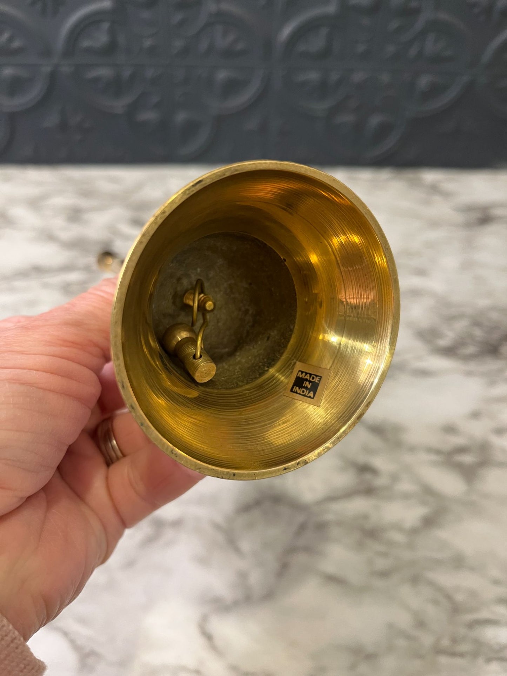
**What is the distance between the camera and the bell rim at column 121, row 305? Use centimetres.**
roughly 18 cm

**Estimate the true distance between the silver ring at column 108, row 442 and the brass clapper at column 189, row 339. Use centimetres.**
roughly 5 cm

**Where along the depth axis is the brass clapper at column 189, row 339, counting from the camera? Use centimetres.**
roughly 22 cm

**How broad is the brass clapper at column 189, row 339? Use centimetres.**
roughly 1 cm

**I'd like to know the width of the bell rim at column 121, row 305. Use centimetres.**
roughly 7 cm

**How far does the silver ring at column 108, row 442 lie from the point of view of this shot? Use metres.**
roughly 0.25 m

